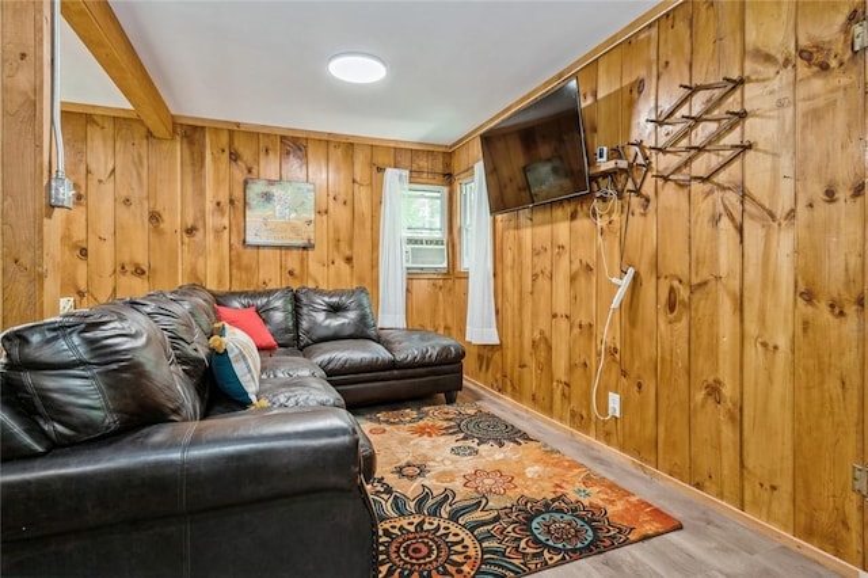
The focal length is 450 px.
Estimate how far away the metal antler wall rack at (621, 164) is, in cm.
246.9
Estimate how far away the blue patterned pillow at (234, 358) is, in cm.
189.5
